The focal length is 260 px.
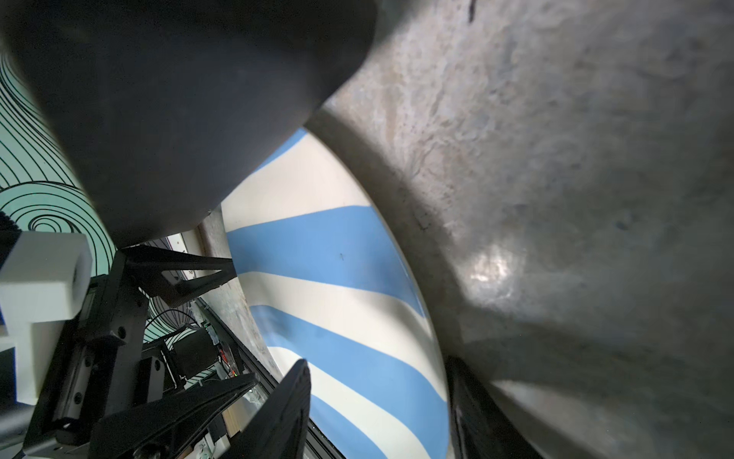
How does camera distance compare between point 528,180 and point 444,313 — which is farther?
point 444,313

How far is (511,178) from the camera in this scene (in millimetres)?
63

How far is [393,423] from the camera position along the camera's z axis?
12.6cm

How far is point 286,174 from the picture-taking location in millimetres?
112

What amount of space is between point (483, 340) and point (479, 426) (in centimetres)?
2.3

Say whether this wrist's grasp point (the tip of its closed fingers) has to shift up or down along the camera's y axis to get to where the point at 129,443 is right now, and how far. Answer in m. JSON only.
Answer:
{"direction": "down", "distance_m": 0.059}

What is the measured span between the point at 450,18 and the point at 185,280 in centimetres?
27.8

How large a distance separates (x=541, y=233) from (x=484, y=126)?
2.8 centimetres

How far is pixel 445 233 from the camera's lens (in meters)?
0.08

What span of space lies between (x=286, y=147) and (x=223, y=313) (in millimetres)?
372

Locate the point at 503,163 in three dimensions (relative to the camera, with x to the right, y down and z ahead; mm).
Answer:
(32, -14, 64)

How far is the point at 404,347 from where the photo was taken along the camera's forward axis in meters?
0.10

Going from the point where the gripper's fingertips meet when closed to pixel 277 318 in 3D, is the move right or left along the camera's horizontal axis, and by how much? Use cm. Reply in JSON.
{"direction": "left", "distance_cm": 7.1}

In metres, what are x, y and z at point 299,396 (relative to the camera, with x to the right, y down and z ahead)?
(-0.026, 0.054, 0.088)

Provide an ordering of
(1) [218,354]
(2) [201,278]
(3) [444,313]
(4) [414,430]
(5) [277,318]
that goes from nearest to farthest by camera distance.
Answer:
(3) [444,313] < (4) [414,430] < (5) [277,318] < (2) [201,278] < (1) [218,354]

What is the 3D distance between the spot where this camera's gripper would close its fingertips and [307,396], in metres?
0.03

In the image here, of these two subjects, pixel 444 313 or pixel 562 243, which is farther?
pixel 444 313

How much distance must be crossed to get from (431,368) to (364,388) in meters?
0.06

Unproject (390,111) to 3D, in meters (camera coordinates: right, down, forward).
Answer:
(0.005, -0.033, 0.079)

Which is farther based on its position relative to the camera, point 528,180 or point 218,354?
point 218,354

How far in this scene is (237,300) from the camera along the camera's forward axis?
296 millimetres

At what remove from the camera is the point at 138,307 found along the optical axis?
0.673 ft

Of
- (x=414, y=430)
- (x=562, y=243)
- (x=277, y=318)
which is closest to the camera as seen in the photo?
(x=562, y=243)

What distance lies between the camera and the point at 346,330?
0.411 ft

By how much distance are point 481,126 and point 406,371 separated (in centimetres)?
8.9

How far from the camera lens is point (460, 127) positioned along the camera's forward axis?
0.221 feet

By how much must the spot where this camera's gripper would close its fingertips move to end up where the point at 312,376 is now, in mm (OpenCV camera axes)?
(-42, 45, 82)
